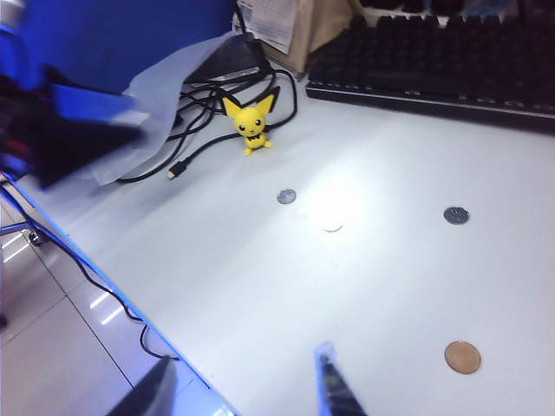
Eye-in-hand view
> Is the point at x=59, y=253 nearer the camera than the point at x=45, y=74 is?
No.
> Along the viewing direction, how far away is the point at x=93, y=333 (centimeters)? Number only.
123.9
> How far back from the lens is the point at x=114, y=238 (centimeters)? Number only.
39.0
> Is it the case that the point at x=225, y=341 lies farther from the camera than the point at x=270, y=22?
No.
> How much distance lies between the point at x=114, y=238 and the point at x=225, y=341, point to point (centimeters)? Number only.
17.6
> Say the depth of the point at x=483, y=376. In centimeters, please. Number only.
23.3
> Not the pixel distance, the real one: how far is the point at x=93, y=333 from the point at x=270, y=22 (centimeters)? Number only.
111.8
